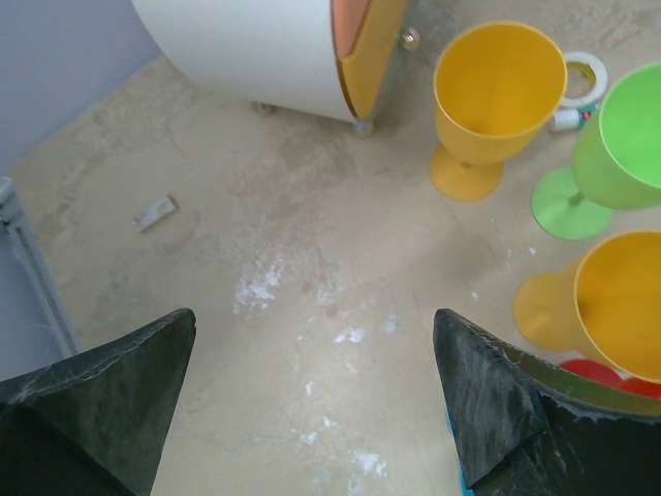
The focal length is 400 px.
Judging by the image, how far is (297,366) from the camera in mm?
420

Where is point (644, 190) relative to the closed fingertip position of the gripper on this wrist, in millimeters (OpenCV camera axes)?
(196, -62, 92)

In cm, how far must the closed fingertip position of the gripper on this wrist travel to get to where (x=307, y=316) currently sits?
28.4

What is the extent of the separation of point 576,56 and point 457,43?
0.728 ft

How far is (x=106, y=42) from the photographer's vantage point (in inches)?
19.08

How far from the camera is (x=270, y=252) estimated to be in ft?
1.470

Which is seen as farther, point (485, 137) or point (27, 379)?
point (485, 137)

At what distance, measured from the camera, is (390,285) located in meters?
0.416

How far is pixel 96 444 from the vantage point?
3.41 inches

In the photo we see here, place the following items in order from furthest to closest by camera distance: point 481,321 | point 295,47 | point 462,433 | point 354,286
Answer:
1. point 354,286
2. point 481,321
3. point 295,47
4. point 462,433

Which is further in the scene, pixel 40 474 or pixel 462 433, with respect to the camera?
pixel 462 433

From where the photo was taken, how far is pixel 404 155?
43.8 cm

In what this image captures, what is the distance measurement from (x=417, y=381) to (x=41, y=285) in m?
0.489

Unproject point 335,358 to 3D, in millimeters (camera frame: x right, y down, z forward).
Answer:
(-1, 110, 415)

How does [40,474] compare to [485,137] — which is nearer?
[40,474]

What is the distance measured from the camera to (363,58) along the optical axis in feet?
0.968

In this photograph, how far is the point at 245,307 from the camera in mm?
442

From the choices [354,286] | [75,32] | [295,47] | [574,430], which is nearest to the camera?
[574,430]

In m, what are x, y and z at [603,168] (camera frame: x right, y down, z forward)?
(0.170, -0.052, 0.252)

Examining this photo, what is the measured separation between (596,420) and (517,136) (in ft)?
0.773

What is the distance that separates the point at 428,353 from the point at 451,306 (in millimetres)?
53

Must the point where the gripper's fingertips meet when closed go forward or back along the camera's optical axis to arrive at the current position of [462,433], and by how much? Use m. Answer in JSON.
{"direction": "back", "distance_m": 0.032}

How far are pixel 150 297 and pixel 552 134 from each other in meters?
0.476

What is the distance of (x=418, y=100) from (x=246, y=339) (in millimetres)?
324

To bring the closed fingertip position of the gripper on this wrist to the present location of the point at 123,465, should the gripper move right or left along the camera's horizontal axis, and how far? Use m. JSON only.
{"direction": "left", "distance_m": 0.044}

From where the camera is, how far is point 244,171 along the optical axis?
472 millimetres

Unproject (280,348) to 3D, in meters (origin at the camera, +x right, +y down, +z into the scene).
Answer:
(-0.059, 0.103, 0.427)
